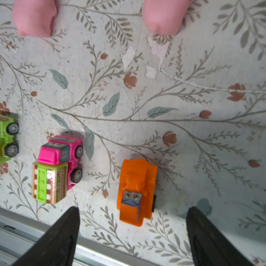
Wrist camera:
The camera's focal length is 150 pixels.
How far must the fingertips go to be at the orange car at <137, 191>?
Looks like 1.7 cm.
